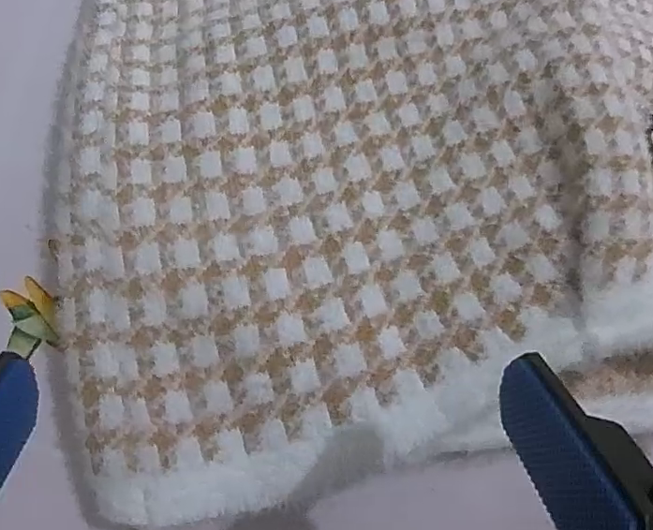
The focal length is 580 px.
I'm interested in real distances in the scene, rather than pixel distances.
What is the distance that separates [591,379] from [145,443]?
127 mm

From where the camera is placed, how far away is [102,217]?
0.502 feet

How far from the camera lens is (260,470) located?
5.54 inches

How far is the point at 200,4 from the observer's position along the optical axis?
195 mm

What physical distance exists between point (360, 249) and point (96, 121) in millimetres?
91

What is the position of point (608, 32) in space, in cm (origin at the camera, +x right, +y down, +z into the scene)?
(10.2, -7.8, 17.4)

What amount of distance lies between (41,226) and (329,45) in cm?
11.5

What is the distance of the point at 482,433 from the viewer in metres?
0.154

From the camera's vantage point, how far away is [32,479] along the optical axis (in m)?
0.145

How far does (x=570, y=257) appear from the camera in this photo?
154mm

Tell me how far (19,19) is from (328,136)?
14.4cm

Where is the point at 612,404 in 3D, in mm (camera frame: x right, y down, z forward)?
(88, 44, 158)

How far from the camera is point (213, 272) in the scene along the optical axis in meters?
0.153

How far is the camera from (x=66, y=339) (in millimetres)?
146

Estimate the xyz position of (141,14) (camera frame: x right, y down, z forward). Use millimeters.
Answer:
(-67, -93, 191)

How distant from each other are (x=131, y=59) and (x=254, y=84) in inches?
1.79

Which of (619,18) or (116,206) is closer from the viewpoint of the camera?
(116,206)

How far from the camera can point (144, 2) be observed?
0.194 meters

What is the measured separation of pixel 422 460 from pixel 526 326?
1.98 inches

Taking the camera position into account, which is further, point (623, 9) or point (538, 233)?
point (623, 9)

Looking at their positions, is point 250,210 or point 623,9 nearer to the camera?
point 250,210
